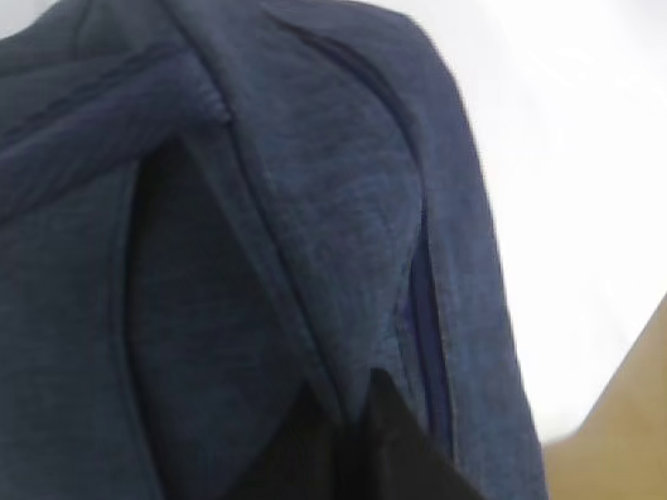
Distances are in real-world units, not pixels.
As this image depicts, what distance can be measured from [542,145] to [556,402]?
8.12 inches

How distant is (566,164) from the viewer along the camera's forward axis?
0.53 metres

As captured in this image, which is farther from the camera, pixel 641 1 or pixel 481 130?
pixel 641 1

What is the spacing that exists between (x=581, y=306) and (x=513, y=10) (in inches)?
9.95

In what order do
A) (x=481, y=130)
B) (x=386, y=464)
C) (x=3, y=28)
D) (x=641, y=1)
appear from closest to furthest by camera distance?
1. (x=386, y=464)
2. (x=3, y=28)
3. (x=481, y=130)
4. (x=641, y=1)

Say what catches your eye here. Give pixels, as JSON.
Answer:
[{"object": "bag", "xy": [187, 284]}]

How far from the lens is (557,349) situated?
19.15 inches

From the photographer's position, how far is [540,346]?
1.570ft

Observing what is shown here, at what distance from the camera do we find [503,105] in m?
0.50

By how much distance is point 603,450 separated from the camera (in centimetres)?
48.8

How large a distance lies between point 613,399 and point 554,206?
0.16 metres

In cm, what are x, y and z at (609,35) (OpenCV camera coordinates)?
(25.7, -19.9, 58.2)

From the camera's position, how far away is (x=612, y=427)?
0.50 meters

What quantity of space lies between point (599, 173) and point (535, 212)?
0.300ft

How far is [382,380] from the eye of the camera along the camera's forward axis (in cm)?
11.0

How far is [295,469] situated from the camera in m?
0.08

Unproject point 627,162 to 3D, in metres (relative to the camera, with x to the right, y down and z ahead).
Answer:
(0.266, -0.080, 0.565)

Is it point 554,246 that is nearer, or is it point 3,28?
point 3,28
